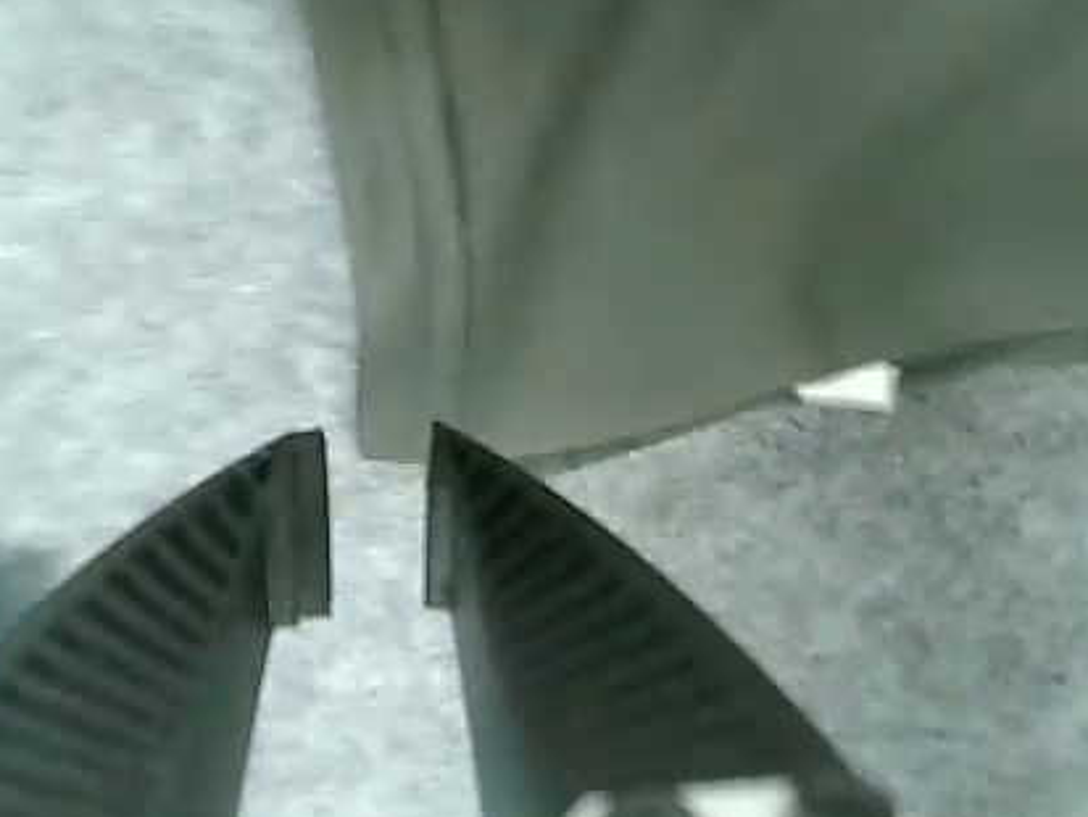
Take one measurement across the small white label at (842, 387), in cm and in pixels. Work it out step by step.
True size ≈ 1.7 cm
Opposite edges: (796, 387), (899, 387)
Size in pixels = 899 - 796 = 103 px
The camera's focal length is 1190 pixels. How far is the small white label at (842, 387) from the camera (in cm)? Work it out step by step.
Depth = focal length × true size / size in pixels = 1190 × 1.7 / 103 = 19.6 cm
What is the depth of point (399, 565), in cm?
20.9
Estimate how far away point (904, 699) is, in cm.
21.6
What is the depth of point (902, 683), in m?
0.215
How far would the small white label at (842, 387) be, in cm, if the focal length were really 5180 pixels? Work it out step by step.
Depth = focal length × true size / size in pixels = 5180 × 1.7 / 103 = 85.5 cm
